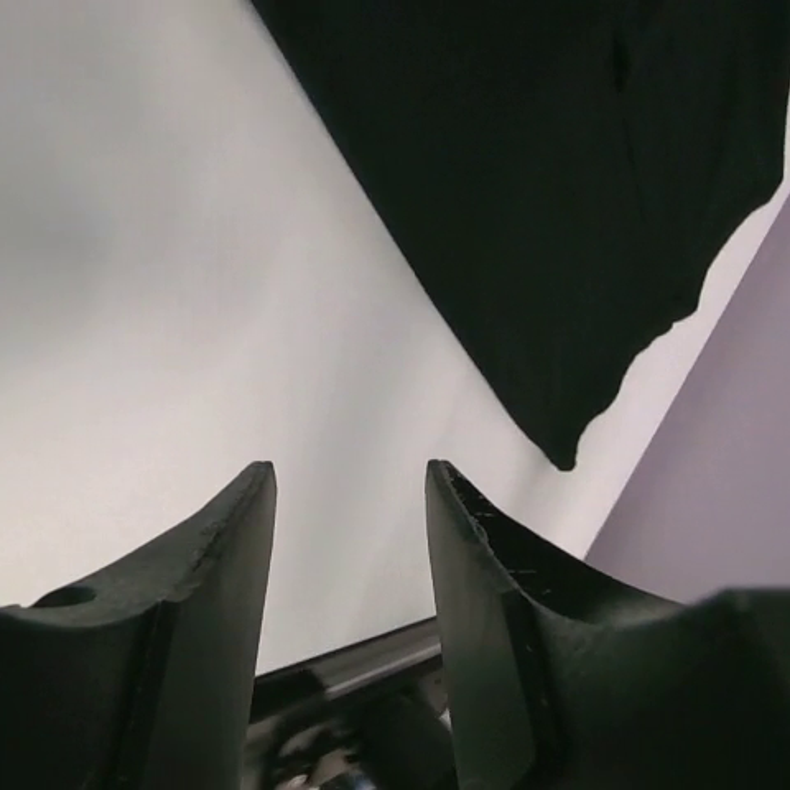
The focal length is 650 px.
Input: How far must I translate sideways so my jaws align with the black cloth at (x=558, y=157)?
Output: Right 9.2 centimetres.
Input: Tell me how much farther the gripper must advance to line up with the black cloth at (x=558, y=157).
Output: 17.9 centimetres.
